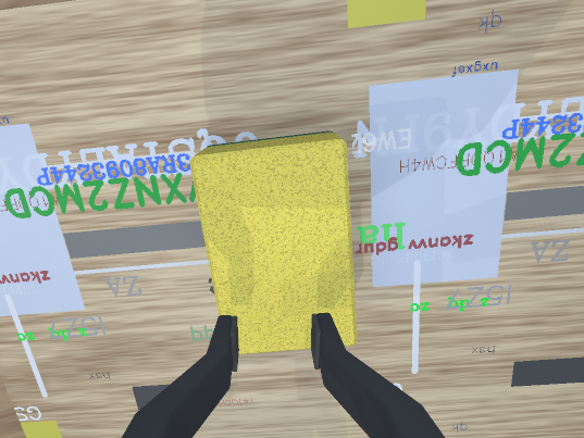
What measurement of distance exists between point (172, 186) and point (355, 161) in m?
0.10

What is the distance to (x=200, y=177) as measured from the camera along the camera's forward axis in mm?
163

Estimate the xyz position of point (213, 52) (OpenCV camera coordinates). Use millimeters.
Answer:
(-38, -81, 181)

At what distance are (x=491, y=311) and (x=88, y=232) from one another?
24.1cm

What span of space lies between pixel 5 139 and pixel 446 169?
23.3 centimetres

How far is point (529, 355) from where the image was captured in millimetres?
243

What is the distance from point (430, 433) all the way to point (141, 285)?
0.17 m

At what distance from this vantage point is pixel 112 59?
0.18 meters

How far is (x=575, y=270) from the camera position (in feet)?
0.74

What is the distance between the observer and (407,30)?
0.594 feet

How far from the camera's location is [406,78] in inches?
7.40

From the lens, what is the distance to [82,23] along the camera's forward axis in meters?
0.17

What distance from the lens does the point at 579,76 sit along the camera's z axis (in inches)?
7.50

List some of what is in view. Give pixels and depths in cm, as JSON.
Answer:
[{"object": "sponge", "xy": [278, 236], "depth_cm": 17.3}]

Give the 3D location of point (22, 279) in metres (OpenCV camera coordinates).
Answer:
(-0.163, 0.037, 0.217)

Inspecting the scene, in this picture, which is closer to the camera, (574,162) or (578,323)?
(574,162)
